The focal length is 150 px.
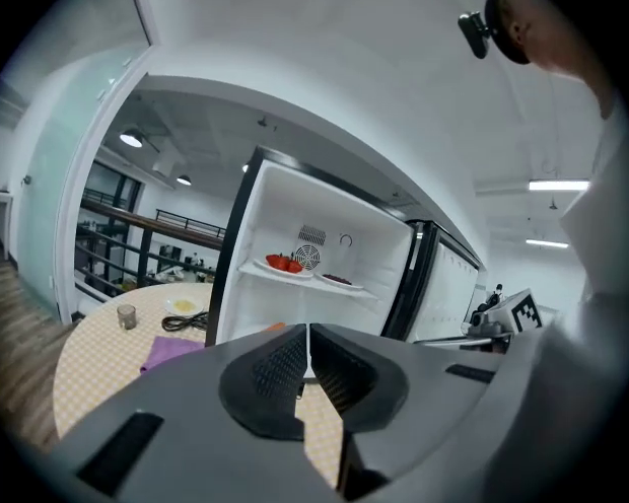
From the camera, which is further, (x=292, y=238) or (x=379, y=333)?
(x=292, y=238)

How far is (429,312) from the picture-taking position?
31.3 cm

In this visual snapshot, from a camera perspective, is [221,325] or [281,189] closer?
[221,325]

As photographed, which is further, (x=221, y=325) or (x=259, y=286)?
(x=259, y=286)

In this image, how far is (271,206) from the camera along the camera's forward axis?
0.386m

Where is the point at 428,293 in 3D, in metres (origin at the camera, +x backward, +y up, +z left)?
(-0.302, -0.098, -0.263)

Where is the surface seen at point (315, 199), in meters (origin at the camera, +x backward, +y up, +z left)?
(-0.307, 0.108, -0.001)

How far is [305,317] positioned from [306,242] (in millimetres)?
249

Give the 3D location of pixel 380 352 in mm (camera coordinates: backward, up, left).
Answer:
(-62, -48, -31)

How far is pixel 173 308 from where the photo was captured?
376 millimetres

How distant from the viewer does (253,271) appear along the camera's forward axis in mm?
276

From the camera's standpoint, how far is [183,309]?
15.58 inches

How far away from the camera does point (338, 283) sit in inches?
13.88

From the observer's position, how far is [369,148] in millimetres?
1097

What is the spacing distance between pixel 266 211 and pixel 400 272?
371mm

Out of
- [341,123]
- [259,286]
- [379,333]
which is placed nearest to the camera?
[379,333]

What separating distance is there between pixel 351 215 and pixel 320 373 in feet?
1.064

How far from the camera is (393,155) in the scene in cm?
118.3

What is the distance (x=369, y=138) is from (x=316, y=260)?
1.242 m

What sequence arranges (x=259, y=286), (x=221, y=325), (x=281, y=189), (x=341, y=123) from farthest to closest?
(x=341, y=123) > (x=259, y=286) > (x=281, y=189) > (x=221, y=325)

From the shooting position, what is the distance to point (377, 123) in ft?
3.591

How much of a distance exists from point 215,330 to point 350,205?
13.54 inches

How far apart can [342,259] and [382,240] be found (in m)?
0.144
